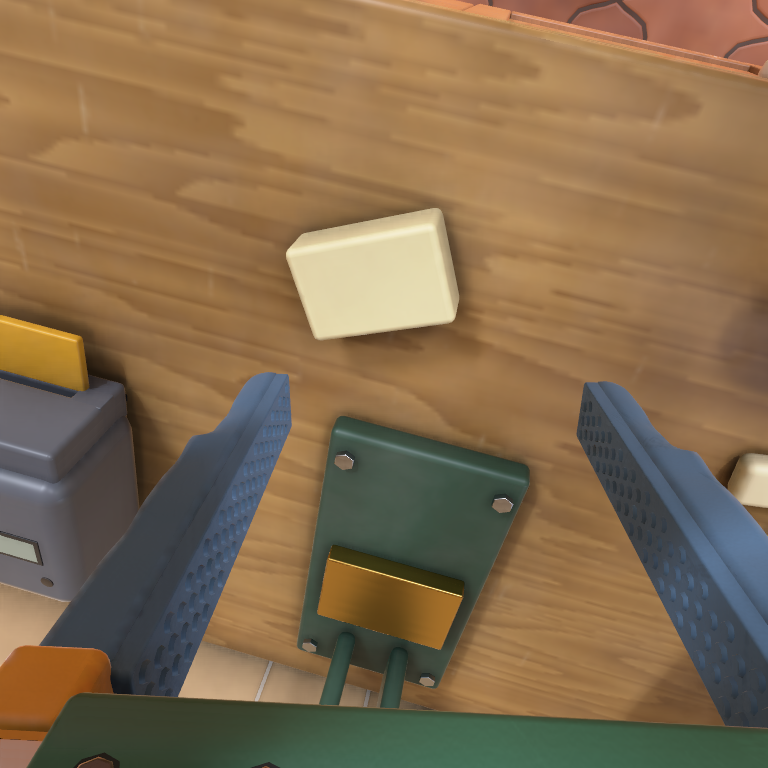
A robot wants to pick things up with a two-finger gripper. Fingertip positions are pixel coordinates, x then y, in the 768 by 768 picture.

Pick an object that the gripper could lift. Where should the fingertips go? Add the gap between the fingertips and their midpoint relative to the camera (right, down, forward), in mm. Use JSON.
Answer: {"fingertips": [[340, 197], [408, 334]], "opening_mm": 84, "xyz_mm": [-4, -62, 321]}

